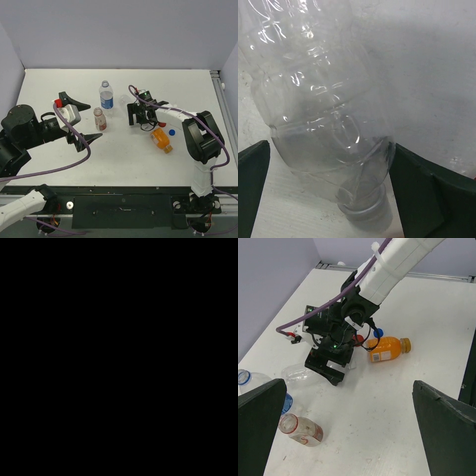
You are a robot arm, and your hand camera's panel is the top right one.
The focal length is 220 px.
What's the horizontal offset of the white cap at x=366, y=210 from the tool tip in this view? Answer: 1.2 in to the right or so.
